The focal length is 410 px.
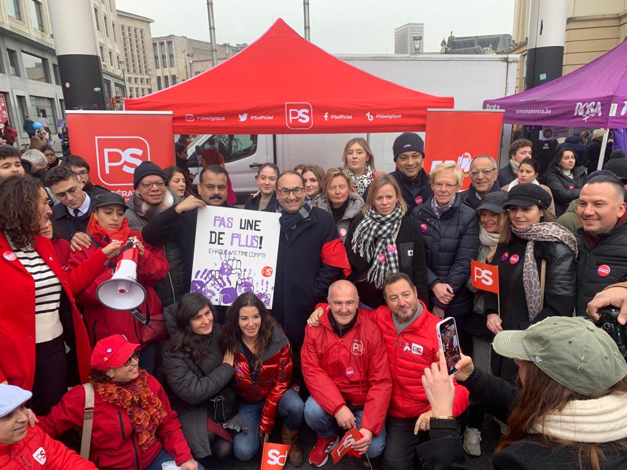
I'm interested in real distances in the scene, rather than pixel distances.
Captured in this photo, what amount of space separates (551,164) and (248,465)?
6195 millimetres

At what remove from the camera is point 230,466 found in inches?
122

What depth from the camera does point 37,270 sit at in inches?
98.7

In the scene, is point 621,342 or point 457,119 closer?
point 621,342

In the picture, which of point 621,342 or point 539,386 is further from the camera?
point 621,342

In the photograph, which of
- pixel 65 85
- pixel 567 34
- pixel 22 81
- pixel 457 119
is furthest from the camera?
pixel 22 81

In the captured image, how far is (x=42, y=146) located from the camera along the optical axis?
345 inches

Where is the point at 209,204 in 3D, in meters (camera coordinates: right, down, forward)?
(-0.94, -0.27, 3.65)

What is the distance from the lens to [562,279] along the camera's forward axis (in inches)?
106

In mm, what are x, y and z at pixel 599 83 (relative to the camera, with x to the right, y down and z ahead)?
(4531, -2399, 6414)

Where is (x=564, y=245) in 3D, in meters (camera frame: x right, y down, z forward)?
(1.68, 0.07, 2.71)

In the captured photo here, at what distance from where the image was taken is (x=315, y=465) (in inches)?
122

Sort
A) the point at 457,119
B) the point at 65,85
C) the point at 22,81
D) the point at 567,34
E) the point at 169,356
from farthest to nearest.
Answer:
the point at 22,81
the point at 567,34
the point at 65,85
the point at 457,119
the point at 169,356

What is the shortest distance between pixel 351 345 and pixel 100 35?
58.5 m

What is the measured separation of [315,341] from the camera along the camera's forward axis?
3.16 metres

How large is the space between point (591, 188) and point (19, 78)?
118 ft

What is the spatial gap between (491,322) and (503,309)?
135 mm

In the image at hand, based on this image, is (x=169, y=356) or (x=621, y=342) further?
(x=169, y=356)

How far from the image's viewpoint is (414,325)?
3.00 metres

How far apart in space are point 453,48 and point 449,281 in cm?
3940

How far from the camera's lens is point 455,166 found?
350cm

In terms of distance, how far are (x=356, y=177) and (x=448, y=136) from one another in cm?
160

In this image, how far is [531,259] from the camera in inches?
111
